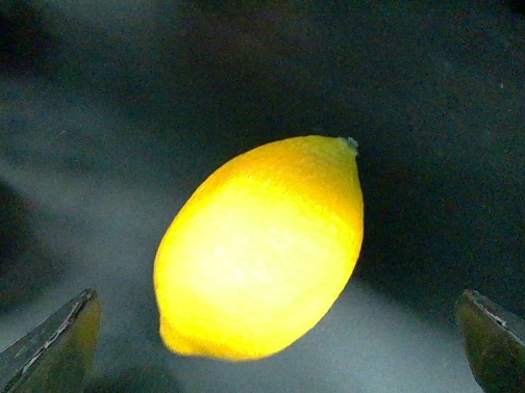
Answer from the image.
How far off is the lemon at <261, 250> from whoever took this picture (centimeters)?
12

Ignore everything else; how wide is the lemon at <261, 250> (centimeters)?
7

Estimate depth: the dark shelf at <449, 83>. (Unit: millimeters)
220

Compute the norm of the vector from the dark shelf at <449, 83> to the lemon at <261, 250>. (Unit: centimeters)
17

